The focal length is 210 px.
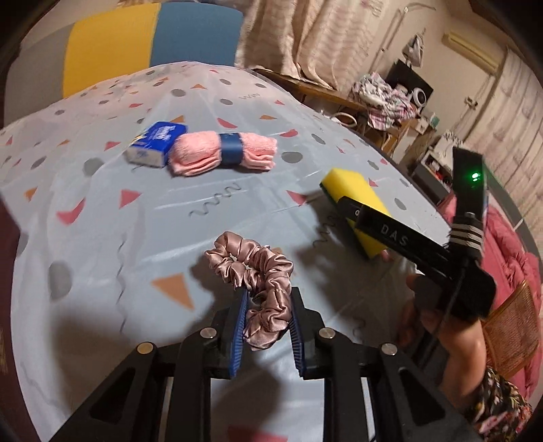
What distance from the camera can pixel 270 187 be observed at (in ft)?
0.767

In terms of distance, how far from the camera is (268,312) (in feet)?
0.317

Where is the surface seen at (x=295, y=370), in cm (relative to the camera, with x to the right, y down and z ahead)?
(1.9, 8.8, 11.7)

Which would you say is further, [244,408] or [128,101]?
[128,101]

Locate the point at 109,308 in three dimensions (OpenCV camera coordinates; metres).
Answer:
(-0.106, 0.048, 0.105)

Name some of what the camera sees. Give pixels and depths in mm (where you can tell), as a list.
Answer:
- blue band (224, 153)
- dusty-pink satin scrunchie (253, 269): 124 mm
- patterned tablecloth (102, 245): 131 mm
- sponge (358, 186): 212 mm
- blue tissue pack (156, 143): 194 mm

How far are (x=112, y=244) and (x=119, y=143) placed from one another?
0.174 meters

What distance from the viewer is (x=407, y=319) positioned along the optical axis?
0.461 ft

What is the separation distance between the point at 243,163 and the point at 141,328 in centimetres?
19.8

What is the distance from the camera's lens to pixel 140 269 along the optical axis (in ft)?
0.432

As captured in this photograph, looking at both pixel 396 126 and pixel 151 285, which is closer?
pixel 151 285

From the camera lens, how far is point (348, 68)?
3.242ft

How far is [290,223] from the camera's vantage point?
206mm

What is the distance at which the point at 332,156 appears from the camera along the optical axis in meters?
0.333

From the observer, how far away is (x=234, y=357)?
6.5 centimetres

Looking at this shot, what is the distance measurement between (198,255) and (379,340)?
0.169 meters

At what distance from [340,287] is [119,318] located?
175mm

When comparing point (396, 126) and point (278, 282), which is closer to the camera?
point (278, 282)
